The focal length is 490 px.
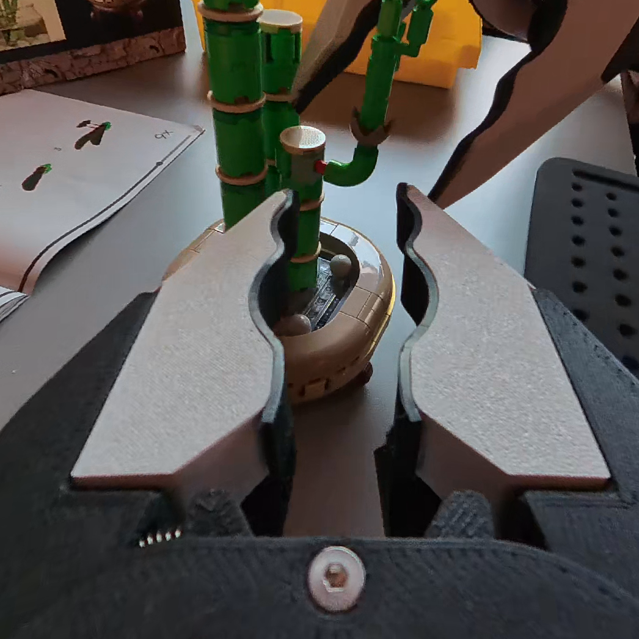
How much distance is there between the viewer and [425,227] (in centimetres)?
10.9

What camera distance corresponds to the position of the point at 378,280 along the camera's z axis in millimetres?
215

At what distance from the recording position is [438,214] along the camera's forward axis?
0.113 metres

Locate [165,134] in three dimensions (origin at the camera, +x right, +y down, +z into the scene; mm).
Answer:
(-121, -151, 378)

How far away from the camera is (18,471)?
71 millimetres

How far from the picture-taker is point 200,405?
3.04 inches

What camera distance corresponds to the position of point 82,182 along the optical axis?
332 mm

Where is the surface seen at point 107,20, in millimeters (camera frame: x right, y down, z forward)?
(-189, -272, 413)

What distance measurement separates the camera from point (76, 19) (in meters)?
0.397

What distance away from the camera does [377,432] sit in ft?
0.755

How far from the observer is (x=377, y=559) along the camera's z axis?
5.7 centimetres
